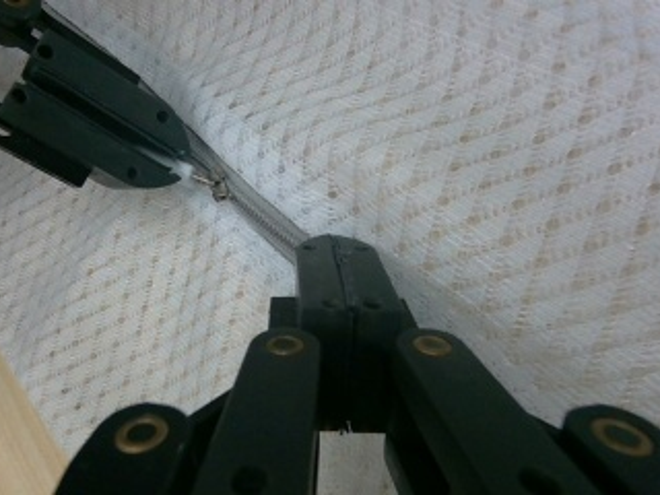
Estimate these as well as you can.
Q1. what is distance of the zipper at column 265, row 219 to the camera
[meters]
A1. 0.120 metres

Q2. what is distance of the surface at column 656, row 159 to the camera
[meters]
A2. 0.097 metres

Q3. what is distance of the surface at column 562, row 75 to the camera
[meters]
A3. 0.105 metres

